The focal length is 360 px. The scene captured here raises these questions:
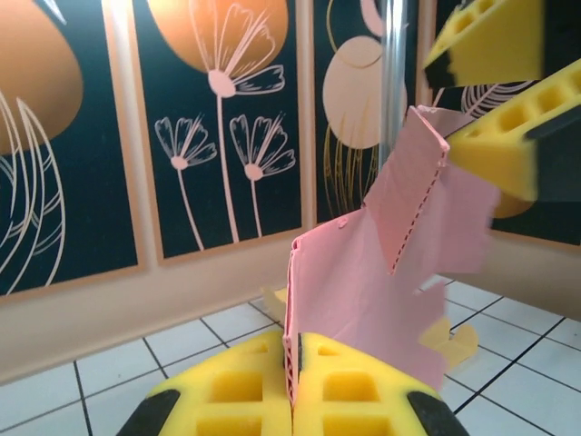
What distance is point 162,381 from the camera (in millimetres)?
486

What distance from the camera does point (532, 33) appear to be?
173 millimetres

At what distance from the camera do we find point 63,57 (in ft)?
1.627

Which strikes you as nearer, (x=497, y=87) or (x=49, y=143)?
(x=49, y=143)

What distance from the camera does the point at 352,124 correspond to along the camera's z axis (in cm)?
84.0

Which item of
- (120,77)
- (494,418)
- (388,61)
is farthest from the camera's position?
(388,61)

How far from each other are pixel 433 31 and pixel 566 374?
69.8 centimetres

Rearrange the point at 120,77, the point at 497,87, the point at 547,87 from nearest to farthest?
the point at 547,87 < the point at 120,77 < the point at 497,87

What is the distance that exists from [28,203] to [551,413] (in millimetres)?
718

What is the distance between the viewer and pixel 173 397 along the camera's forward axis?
61 millimetres

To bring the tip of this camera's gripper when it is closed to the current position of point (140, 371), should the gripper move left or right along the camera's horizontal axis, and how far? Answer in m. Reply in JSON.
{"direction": "left", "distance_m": 0.212}

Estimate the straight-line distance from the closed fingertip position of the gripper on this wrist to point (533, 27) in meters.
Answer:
0.189

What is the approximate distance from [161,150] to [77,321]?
30.3 centimetres

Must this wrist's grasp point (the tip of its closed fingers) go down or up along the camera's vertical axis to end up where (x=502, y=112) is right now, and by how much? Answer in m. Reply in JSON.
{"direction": "up", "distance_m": 0.076}

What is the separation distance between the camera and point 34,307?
526 mm

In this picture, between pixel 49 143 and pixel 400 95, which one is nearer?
pixel 49 143

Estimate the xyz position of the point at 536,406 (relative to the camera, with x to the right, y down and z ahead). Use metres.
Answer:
(0.292, 0.219, 0.419)

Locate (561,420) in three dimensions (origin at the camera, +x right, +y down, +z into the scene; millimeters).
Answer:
(305, 224, 399)

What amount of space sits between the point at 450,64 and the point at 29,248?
1.887 feet

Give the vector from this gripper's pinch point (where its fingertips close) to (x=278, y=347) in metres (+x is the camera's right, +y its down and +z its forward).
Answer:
(-0.004, -0.006, -0.013)

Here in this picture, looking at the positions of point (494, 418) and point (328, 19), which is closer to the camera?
point (494, 418)

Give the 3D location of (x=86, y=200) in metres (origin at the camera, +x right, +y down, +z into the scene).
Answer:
(-0.308, -0.030, 0.544)

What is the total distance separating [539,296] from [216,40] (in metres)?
0.767

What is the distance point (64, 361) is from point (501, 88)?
908mm

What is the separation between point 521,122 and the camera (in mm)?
137

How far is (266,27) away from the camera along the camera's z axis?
66.8 cm

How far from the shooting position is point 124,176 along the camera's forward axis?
22.43 inches
